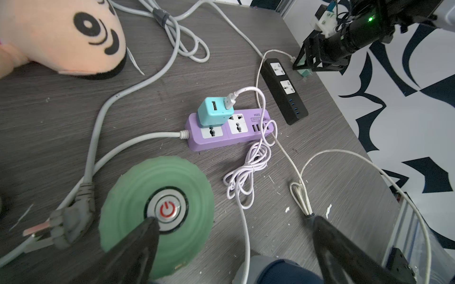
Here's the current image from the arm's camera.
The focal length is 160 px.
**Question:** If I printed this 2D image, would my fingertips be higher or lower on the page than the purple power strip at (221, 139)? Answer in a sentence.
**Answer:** The fingertips are lower in the 2D image.

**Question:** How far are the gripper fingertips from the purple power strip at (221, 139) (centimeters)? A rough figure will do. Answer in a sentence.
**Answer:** Distance from the claw tips to the purple power strip at (221, 139) is estimated at 16 cm.

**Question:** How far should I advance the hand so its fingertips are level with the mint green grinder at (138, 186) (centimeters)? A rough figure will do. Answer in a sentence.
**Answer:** The forward offset of the mint green grinder at (138, 186) from the gripper's fingertips along the tool axis is 2 cm.

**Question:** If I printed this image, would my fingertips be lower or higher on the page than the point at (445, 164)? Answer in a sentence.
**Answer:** In the image, the fingertips appear lower than the point at (445, 164).

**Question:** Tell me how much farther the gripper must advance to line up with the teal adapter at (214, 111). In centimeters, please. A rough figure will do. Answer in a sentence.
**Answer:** Moving straight along its axis, the tool tip reaches the level of the teal adapter at (214, 111) after 13 cm.

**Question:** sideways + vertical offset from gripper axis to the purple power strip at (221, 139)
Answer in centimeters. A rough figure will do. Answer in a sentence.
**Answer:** The sideways and vertical offset from the gripper's axis to the purple power strip at (221, 139) is 2 cm left and 3 cm down.

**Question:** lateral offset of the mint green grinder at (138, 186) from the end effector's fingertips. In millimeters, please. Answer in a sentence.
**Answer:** To be in line with the mint green grinder at (138, 186), the fingertips should slide 64 mm left.

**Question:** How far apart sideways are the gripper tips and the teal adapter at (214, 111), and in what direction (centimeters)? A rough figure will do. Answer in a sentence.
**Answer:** The left-right offset of the teal adapter at (214, 111) with respect to the end effector is 2 cm left.

